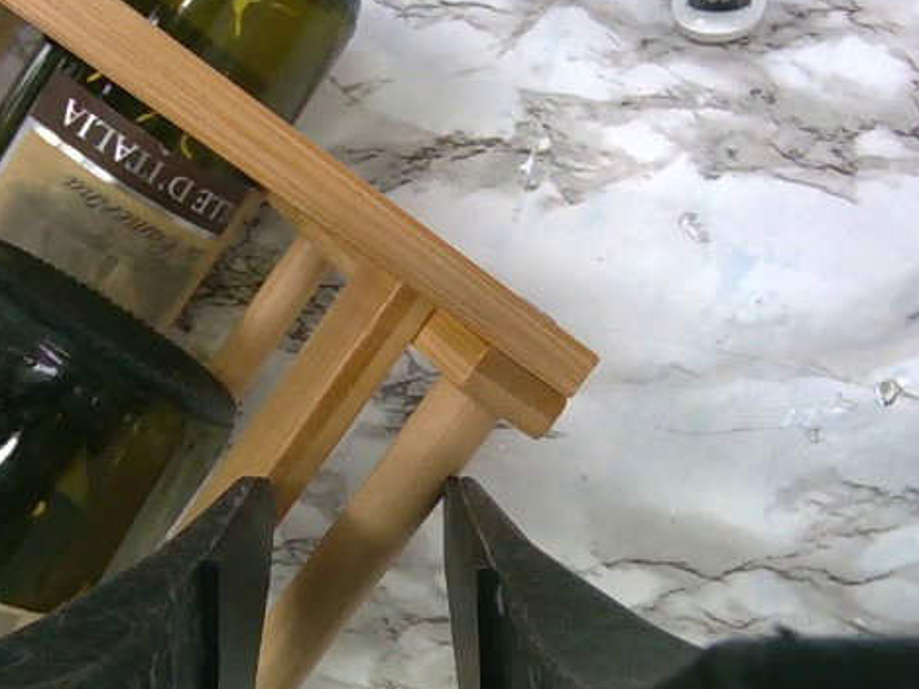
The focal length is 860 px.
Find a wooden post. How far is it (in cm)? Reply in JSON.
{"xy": [451, 422], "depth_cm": 14.5}
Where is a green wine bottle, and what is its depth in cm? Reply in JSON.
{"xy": [6, 455], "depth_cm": 15.3}
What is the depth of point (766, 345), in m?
0.274
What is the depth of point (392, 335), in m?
0.149
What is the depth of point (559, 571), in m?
0.099
